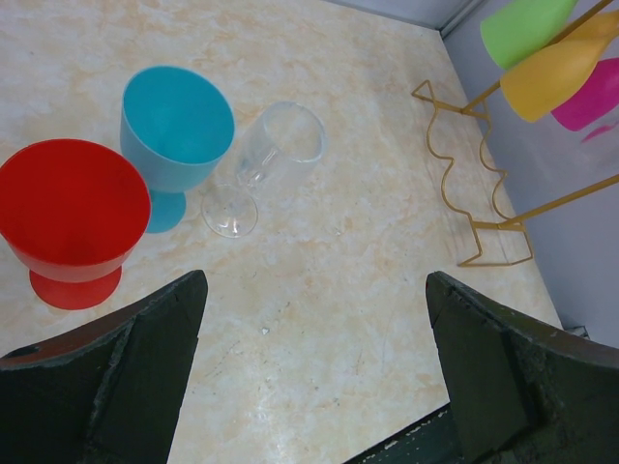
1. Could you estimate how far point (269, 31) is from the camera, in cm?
58.9
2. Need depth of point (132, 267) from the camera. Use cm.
38.1
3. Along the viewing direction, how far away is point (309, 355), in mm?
444
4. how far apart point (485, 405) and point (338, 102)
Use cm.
57.5
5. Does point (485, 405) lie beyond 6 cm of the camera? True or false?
True
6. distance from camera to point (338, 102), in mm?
613
